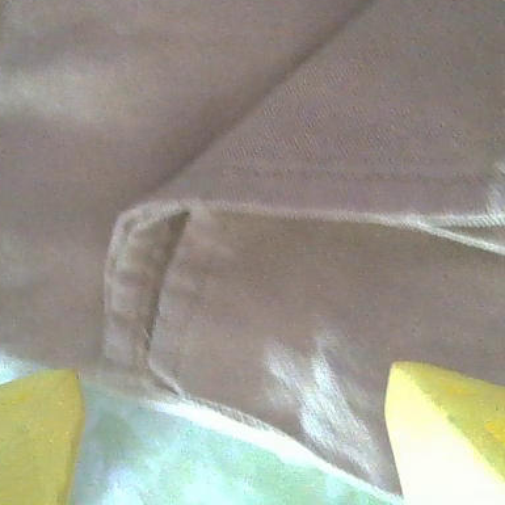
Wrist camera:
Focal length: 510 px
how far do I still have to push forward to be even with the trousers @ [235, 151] It's 116 mm.
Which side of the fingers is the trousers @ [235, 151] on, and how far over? For the trousers @ [235, 151]: 2 mm to the right.
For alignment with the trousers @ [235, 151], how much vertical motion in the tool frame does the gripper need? Move 3 mm up.
